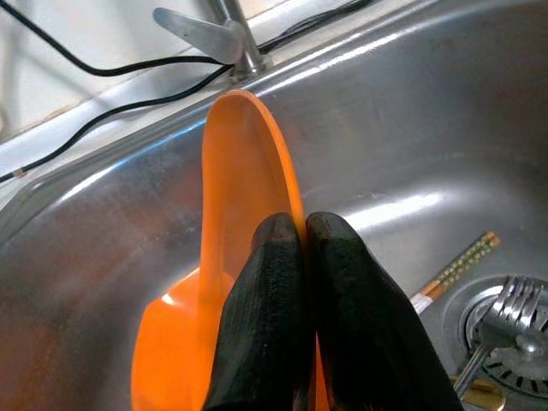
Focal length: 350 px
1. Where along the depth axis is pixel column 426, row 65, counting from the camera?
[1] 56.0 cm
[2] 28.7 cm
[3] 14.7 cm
[2] 28.7 cm
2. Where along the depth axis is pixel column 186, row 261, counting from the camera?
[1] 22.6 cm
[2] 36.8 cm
[2] 36.8 cm
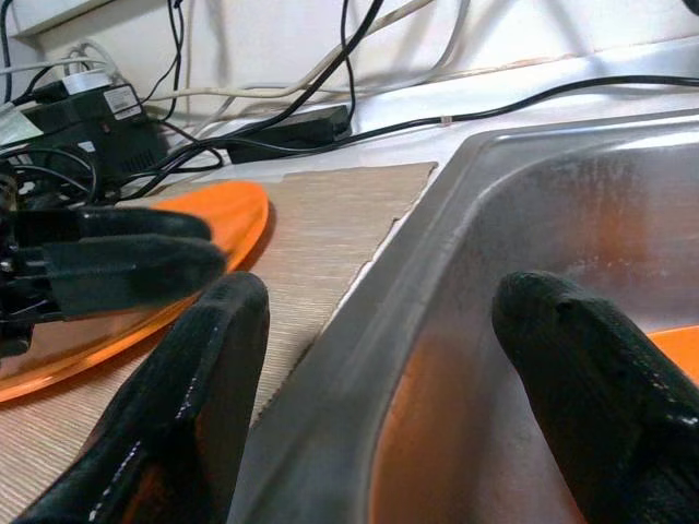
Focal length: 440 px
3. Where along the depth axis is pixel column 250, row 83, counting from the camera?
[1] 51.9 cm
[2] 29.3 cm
[1] 51.9 cm
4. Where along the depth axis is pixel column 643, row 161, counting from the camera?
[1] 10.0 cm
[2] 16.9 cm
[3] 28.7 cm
[3] 28.7 cm
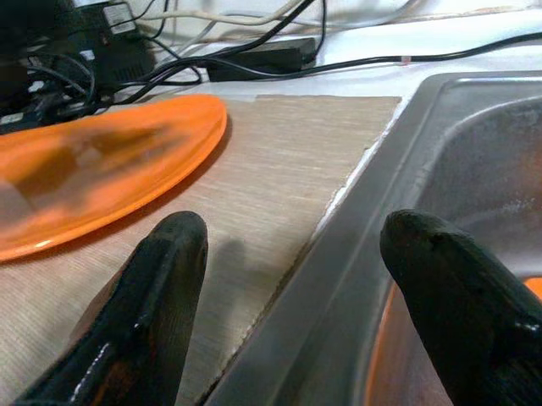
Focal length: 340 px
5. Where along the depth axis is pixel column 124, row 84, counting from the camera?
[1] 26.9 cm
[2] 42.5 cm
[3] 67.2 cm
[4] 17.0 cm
[2] 42.5 cm
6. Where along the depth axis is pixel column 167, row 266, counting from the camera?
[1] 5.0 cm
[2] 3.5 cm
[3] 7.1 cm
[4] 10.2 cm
[3] 7.1 cm
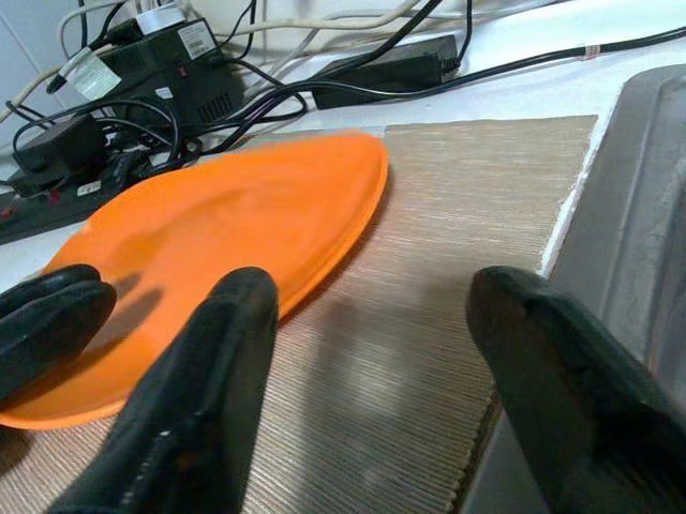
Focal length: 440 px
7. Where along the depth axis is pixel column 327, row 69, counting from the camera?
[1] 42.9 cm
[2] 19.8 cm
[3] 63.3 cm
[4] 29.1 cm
[1] 42.9 cm
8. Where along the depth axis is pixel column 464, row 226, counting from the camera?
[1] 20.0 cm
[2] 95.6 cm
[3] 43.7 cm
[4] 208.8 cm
[1] 20.0 cm
